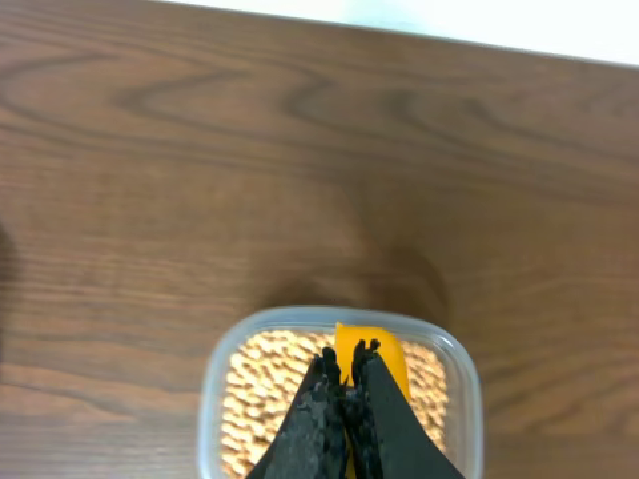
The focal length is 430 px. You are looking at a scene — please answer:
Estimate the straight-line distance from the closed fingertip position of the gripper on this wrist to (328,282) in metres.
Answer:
0.242

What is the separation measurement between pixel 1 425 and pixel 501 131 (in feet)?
1.474

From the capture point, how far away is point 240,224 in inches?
13.51

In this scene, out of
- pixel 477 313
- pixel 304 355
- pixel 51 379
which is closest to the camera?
pixel 304 355

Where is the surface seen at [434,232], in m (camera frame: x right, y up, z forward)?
(0.096, 0.006, 0.356)

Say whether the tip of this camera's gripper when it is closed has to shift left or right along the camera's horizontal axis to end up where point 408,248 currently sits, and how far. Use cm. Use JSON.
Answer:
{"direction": "right", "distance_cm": 6.9}

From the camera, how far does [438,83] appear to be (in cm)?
39.8

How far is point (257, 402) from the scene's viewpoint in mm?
255

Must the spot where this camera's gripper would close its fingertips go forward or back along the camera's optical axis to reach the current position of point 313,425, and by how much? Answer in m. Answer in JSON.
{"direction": "back", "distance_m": 0.028}

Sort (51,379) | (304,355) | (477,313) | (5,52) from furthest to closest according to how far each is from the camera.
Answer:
1. (5,52)
2. (477,313)
3. (51,379)
4. (304,355)

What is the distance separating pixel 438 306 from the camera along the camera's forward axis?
33.9 centimetres

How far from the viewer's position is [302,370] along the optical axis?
26.5 centimetres

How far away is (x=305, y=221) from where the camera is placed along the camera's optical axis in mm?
349

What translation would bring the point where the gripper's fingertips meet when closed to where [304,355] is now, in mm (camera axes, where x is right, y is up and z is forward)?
(-12, -37, 172)

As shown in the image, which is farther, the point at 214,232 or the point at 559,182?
the point at 559,182

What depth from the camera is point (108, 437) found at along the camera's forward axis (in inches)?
11.66

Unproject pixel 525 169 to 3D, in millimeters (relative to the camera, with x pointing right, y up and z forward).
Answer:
(186, 63, 381)

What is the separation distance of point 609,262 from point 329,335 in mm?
264

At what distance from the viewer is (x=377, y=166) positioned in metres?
0.368

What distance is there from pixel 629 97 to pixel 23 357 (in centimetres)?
57.1

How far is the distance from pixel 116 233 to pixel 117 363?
96mm

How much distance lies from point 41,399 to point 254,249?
6.94 inches

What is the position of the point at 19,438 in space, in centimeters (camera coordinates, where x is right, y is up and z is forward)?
(-19.8, -13.2, 29.2)

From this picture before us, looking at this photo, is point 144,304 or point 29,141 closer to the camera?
point 144,304

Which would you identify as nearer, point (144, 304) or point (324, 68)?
point (144, 304)

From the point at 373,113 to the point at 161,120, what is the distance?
0.180 metres

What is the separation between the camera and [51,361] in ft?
1.001
